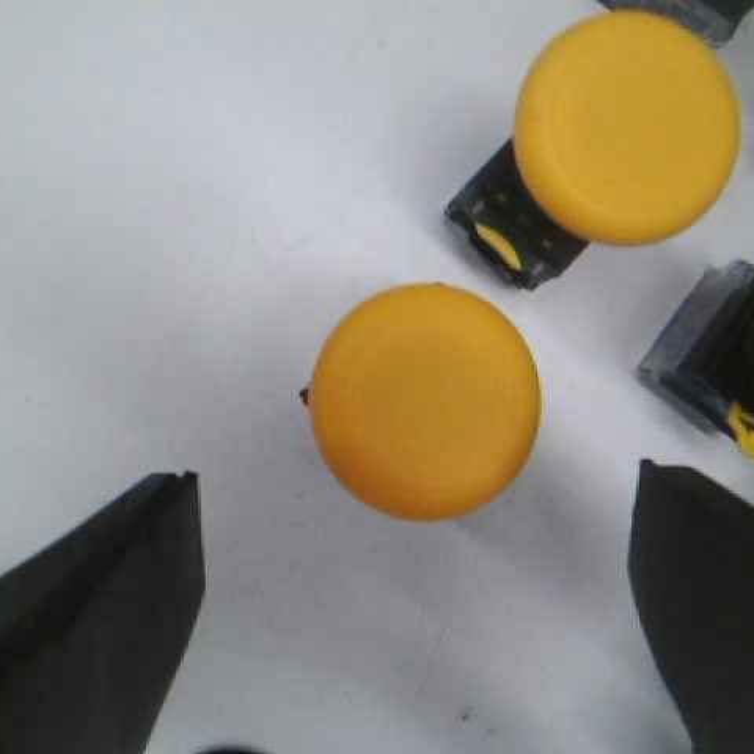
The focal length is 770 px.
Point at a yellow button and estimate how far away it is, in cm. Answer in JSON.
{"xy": [426, 385], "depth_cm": 12.3}
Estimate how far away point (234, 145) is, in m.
0.195
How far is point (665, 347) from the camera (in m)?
0.197
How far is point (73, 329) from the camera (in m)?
0.190
